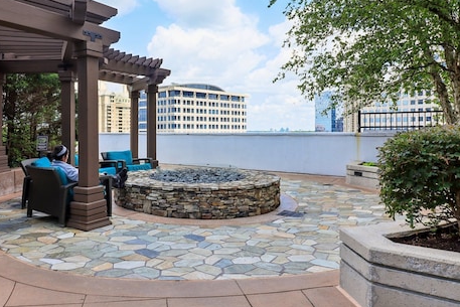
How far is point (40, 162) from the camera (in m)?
5.484
